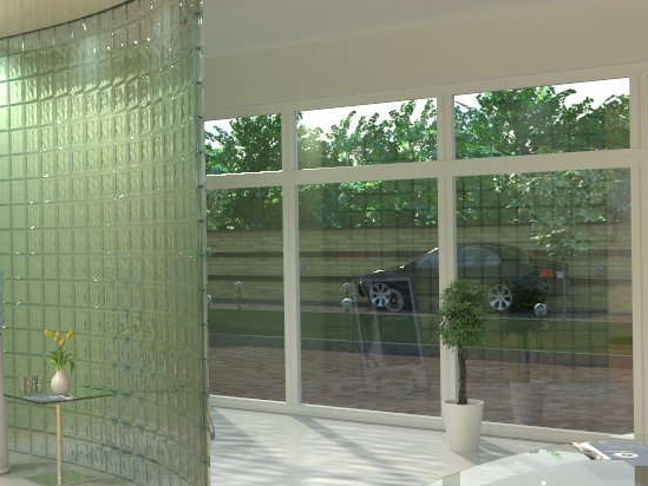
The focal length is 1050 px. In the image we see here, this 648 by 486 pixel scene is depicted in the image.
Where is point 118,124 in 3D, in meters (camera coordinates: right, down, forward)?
(-1.45, -0.84, 7.32)

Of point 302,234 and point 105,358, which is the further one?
point 302,234

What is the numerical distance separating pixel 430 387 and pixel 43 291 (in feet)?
11.4

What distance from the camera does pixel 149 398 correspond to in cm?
701

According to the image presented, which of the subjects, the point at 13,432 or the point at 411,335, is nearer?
the point at 13,432

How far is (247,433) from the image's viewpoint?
29.7 ft

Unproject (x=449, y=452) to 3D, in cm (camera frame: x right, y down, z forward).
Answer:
(97, 164, 826)

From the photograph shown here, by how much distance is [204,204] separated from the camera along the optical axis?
603 cm

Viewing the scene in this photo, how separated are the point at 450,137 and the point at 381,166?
706mm

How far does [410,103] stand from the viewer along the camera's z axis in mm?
9341

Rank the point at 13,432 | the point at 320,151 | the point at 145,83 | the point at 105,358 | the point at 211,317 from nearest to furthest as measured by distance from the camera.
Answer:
the point at 145,83 → the point at 105,358 → the point at 13,432 → the point at 320,151 → the point at 211,317

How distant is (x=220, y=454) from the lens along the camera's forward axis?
8.18m

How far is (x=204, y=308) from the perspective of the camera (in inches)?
238

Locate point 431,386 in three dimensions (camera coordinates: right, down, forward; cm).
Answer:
(93, 126, 927)

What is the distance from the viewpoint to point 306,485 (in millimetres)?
7162

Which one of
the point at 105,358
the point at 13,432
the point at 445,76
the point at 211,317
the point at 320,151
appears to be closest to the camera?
the point at 105,358

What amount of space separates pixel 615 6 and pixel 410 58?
5.83 feet

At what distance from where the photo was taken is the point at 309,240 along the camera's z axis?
993cm

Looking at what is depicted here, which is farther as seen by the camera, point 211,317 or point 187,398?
point 211,317

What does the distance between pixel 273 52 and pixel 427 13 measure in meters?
1.90

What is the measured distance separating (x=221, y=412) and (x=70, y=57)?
13.1 ft

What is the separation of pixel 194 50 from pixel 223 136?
14.7ft

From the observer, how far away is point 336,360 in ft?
32.1
